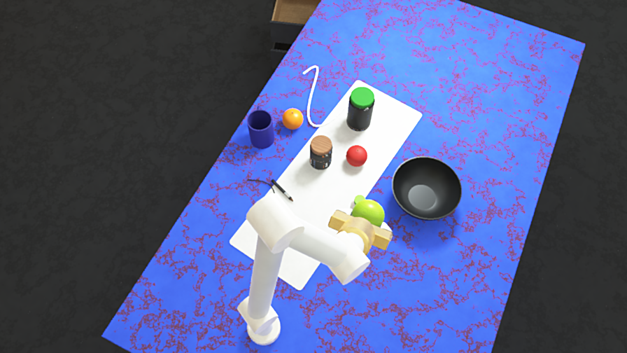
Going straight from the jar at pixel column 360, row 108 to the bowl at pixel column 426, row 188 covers 0.3 m.
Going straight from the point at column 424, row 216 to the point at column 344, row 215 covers 0.5 m.
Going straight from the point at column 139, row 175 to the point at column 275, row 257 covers 1.9 m.
